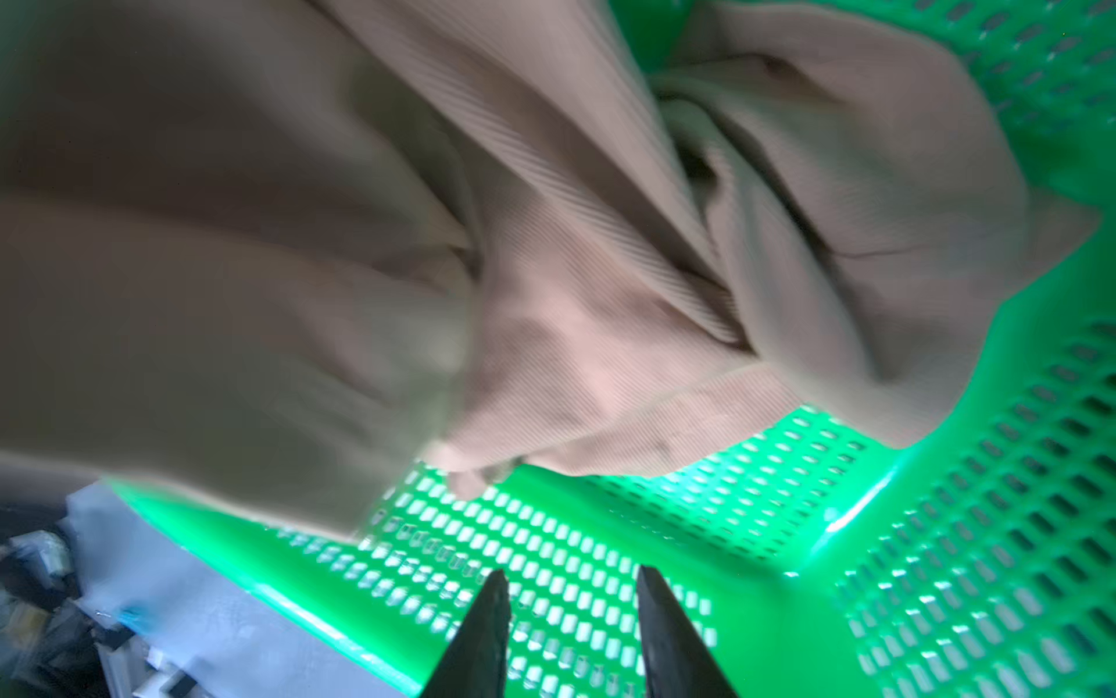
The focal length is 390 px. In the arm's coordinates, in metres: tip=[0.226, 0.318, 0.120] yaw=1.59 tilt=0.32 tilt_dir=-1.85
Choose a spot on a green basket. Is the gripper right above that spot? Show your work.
Green basket: pixel (862, 568)
Where the gripper would land: (625, 413)
Gap right in the image ≈ 0.103 m
Gap up in the image ≈ -0.055 m
Image right, in the arm's axes = (cos(yaw), sin(yaw)) = (cos(1.59), sin(1.59)) = (-0.019, 1.000)
Image up, in the arm's axes = (-sin(yaw), cos(yaw)) = (-1.000, -0.019)
Move = gap right × image right + gap up × image up = 0.103 × (-0.019, 1.000) + (-0.055) × (-1.000, -0.019) = (0.053, 0.104) m
Goal = tip + move = (0.226, 0.318) + (0.053, 0.104) = (0.279, 0.422) m
Distance to move = √(0.053² + 0.104²) = 0.117 m
Lined up (within 0.02 m)? 0.117 ≥ 0.02, so no
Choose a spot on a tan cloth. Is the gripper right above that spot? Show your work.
Tan cloth: pixel (532, 219)
Where the gripper would land: (625, 413)
Gap right in the image ≈ -0.031 m
Gap up in the image ≈ 0.075 m
Image right, in the arm's axes = (cos(yaw), sin(yaw)) = (cos(1.59), sin(1.59)) = (-0.019, 1.000)
Image up, in the arm's axes = (-sin(yaw), cos(yaw)) = (-1.000, -0.019)
Move = gap right × image right + gap up × image up = -0.031 × (-0.019, 1.000) + 0.075 × (-1.000, -0.019) = (-0.074, -0.032) m
Goal = tip + move = (0.226, 0.318) + (-0.074, -0.032) = (0.152, 0.286) m
Distance to move = √((-0.074)² + (-0.032)²) = 0.081 m
Lined up (within 0.02 m)? 0.081 ≥ 0.02, so no
